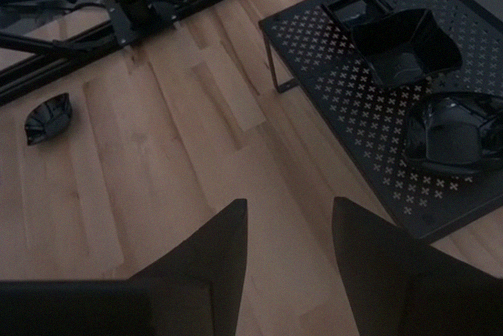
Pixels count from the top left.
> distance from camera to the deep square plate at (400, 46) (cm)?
Measured from the camera, the deep square plate at (400, 46) is 37.0 centimeters away.
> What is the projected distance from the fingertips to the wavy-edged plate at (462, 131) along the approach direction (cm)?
In the pointing direction, the distance still to close between the jaws and the wavy-edged plate at (462, 131) is 19.1 centimeters.
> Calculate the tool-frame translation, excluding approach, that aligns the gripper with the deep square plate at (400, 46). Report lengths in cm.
Lining the jaws up with the deep square plate at (400, 46) requires a translation of 14.7 centimeters to the right and 4.1 centimeters up.
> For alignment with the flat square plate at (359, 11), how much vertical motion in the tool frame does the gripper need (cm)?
Measured in the wrist cam image, the flat square plate at (359, 11)'s vertical distance from the end effector's aim line is 7.9 centimeters up.
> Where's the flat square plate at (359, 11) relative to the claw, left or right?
Relative to the gripper, the flat square plate at (359, 11) is on the right.
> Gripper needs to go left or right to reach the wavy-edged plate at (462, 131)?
Compared with the jaws, the wavy-edged plate at (462, 131) is off to the right.
